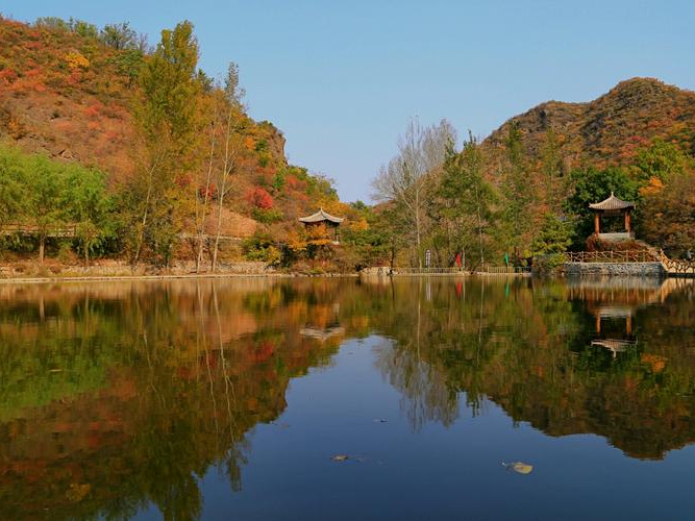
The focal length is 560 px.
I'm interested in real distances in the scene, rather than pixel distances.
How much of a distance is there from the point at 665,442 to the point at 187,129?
37.9m

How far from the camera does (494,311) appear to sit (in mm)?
16966

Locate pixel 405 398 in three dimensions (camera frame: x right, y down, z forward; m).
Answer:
(0.75, 1.78, 7.20)

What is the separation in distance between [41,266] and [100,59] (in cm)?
4698

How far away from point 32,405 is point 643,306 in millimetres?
17420

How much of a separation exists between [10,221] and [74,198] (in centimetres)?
380

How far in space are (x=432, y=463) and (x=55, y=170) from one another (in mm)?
36895

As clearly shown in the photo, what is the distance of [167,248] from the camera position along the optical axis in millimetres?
39402

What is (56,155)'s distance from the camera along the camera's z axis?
5080 cm

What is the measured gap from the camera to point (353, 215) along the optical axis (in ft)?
184

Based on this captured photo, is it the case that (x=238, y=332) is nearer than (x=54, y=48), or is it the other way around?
(x=238, y=332)

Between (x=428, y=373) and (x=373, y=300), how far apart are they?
13.2 m

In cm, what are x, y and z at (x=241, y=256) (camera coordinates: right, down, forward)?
(-842, -29, 4423)

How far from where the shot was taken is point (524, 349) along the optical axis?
1024 cm

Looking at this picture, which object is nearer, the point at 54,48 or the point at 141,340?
the point at 141,340

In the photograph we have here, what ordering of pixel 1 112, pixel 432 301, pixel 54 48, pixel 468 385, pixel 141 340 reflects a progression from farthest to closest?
pixel 54 48, pixel 1 112, pixel 432 301, pixel 141 340, pixel 468 385

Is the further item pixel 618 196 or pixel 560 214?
pixel 560 214

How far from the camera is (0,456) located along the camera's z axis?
16.4 feet

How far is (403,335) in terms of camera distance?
12.4 meters

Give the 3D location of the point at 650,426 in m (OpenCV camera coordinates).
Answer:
(3.17, 1.74, 5.84)

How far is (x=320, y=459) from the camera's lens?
5.03 m

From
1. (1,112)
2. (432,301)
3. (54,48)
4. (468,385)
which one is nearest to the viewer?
(468,385)

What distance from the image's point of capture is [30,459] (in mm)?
4949
